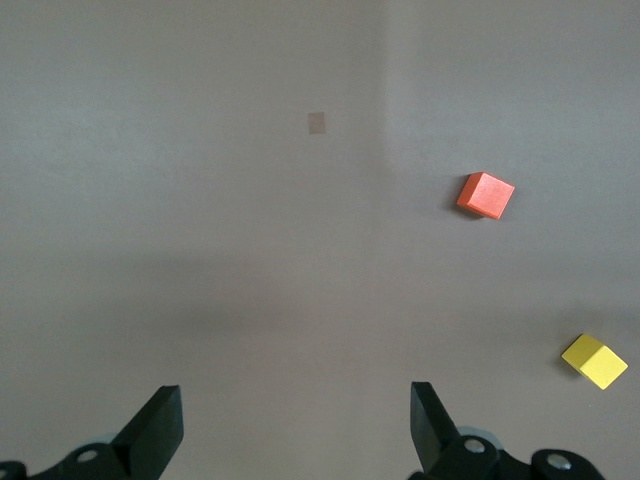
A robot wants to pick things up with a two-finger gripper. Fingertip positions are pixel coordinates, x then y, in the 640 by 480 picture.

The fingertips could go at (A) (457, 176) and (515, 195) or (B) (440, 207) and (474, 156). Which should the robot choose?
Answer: A

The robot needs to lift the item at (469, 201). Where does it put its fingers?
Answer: [[482, 226], [484, 166]]

